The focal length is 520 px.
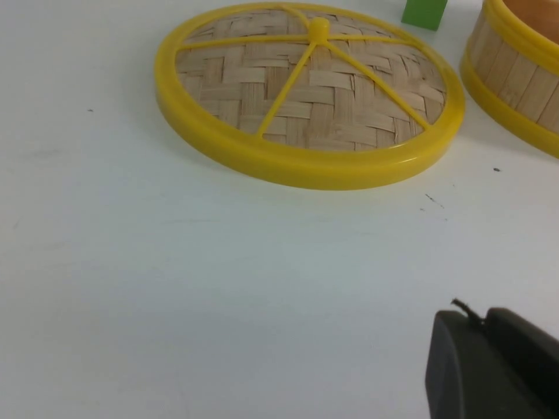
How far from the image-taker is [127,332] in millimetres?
222

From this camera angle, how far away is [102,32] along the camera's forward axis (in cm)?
40.2

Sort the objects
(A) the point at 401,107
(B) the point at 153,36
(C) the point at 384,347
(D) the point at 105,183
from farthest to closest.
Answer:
(B) the point at 153,36
(A) the point at 401,107
(D) the point at 105,183
(C) the point at 384,347

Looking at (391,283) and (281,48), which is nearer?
(391,283)

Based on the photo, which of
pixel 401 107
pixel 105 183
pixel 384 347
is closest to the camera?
pixel 384 347

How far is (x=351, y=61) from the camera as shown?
1.143ft

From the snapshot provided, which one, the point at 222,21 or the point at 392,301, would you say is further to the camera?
the point at 222,21

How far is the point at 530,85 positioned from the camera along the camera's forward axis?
1.177ft

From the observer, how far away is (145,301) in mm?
235

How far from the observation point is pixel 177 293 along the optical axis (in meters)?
0.24

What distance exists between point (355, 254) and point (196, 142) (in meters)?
0.12

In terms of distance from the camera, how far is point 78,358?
211 millimetres

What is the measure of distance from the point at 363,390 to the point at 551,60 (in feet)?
0.82

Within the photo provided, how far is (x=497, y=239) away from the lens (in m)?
0.30

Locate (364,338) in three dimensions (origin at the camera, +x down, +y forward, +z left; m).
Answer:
(0.058, 0.237, -0.038)

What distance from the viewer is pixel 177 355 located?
0.22 m

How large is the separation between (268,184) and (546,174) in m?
0.18

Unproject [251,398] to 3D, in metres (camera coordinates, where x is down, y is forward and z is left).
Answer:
(0.076, 0.210, 0.011)

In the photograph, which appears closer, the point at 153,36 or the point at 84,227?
the point at 84,227

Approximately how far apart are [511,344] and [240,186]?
0.698ft

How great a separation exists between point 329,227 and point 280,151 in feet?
0.17

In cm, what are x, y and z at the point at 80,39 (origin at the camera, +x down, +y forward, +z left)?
(-12.6, 38.9, 14.7)

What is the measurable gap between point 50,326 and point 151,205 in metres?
0.08
